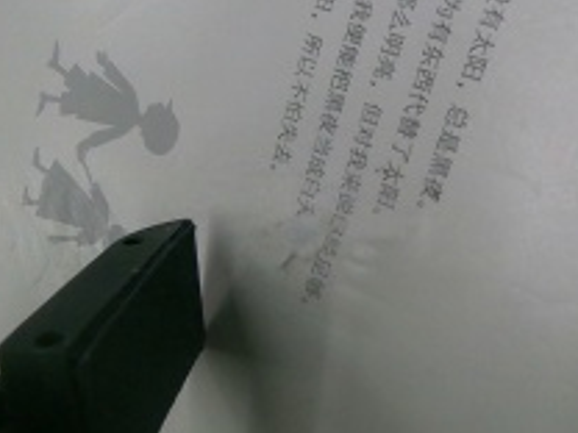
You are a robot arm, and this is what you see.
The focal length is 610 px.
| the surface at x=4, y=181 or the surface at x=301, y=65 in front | surface at x=301, y=65 |
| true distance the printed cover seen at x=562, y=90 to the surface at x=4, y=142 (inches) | 4.1 |
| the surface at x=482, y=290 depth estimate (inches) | 2.9 |
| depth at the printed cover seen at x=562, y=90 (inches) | 3.0 |
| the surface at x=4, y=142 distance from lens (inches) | 5.0 |
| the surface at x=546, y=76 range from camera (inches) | 2.9 |
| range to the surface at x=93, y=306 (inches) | 2.9 |
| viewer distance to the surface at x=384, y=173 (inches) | 3.3 |
